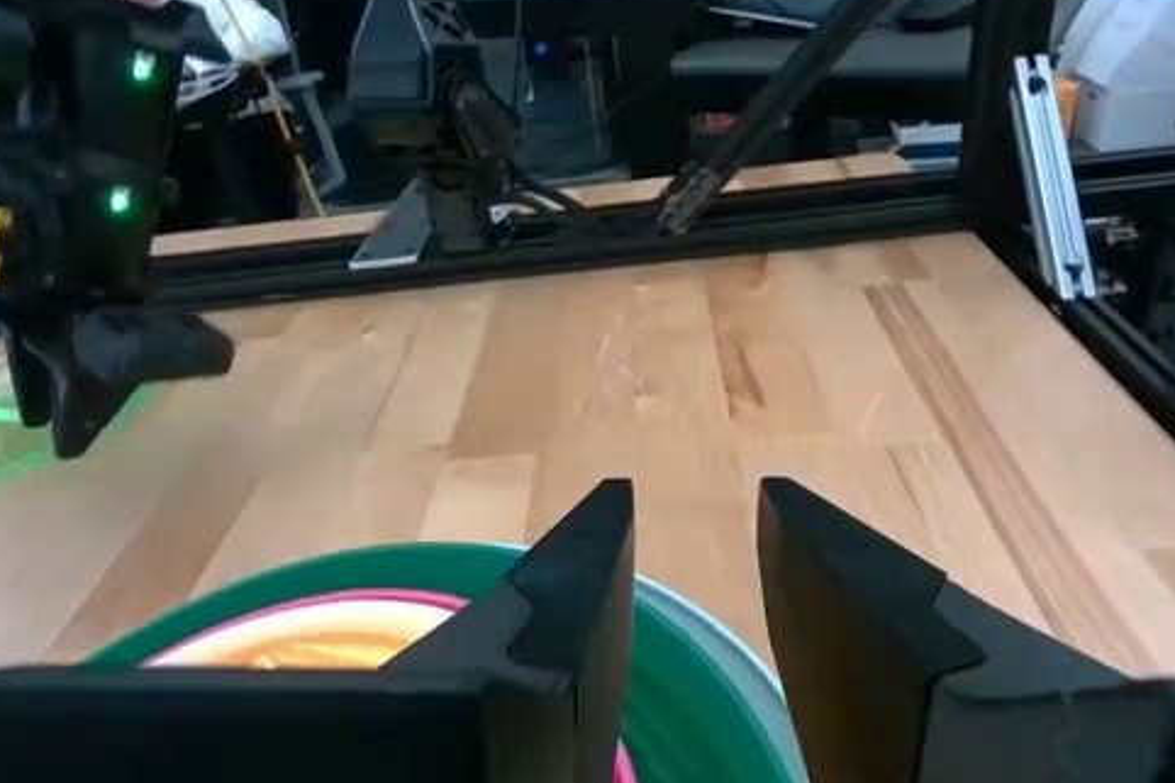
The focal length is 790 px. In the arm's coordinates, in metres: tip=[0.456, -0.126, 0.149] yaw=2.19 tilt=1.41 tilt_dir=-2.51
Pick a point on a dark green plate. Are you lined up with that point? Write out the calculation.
Dark green plate: pixel (695, 737)
Going straight down, the gripper lands: below the picture
Gap right in the picture ≈ -0.001 m
Gap up in the picture ≈ 0.054 m
Picture right, in the arm's axes = (cos(yaw), sin(yaw)) = (cos(2.19), sin(2.19)) = (-0.580, 0.814)
Picture up, in the arm's axes = (-sin(yaw), cos(yaw)) = (-0.814, -0.580)
Move = gap right · picture right + gap up · picture up = -0.001 · (-0.580, 0.814) + 0.054 · (-0.814, -0.580) = (-0.043, -0.032) m
New position = tip + move = (0.456, -0.126) + (-0.043, -0.032) = (0.413, -0.158) m
Distance to move = √((-0.043)² + (-0.032)²) = 0.054 m
Lined up (within 0.02 m)? 0.054 ≥ 0.02, so no
